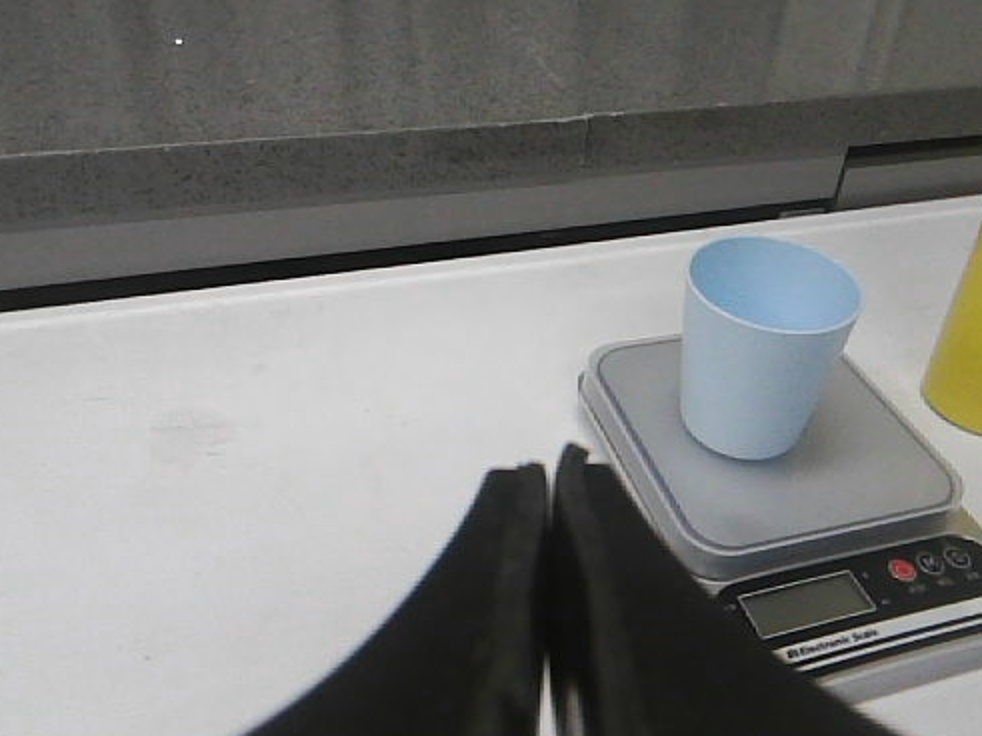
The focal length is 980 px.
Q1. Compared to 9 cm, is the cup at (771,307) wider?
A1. nope

